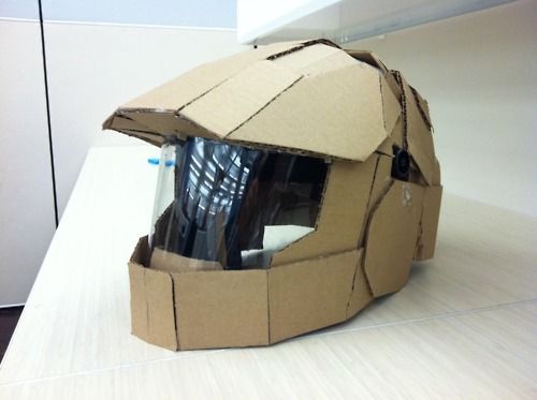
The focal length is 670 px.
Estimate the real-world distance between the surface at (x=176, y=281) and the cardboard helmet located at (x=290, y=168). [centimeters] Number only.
14.9
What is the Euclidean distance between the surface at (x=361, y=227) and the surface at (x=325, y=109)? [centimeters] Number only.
12.5
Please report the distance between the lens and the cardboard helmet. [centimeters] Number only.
62.5
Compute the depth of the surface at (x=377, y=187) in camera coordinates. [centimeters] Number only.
64.8
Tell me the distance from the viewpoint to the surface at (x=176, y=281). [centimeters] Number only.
58.3
